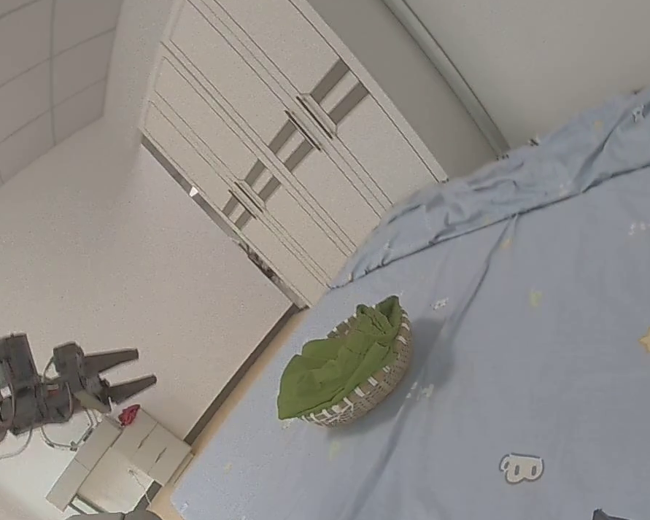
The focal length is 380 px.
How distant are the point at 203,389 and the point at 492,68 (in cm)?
332.1

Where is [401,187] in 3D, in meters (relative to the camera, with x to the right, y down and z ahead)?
(0.334, -0.330, 1.696)

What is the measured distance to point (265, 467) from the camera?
28.06 inches

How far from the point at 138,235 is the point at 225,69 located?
222.9cm

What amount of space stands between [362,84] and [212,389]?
2944 millimetres

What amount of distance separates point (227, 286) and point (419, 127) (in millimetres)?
2746

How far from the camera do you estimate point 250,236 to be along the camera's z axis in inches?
105.58

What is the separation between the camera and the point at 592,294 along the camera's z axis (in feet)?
1.38

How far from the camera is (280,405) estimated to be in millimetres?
621

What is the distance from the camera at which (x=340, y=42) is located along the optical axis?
1.44m

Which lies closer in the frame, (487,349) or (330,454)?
(487,349)

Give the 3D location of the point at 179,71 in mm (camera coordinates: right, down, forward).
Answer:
(-819, -1042, 2034)

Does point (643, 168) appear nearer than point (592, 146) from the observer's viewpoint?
Yes

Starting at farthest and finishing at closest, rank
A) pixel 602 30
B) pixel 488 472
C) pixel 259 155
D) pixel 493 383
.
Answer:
pixel 259 155, pixel 602 30, pixel 493 383, pixel 488 472

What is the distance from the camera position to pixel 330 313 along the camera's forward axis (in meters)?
1.27

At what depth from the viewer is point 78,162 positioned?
139.59 inches

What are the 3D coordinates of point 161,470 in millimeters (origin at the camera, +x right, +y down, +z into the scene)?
(-1487, 1711, 2877)

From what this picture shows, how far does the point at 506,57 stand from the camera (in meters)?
1.51

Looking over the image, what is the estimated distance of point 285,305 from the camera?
3.98 m

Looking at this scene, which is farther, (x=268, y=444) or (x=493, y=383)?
(x=268, y=444)

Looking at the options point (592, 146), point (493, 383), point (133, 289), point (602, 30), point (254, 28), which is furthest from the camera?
point (133, 289)

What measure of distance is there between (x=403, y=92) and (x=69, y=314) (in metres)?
3.19

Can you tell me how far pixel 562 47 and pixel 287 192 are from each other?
1533mm
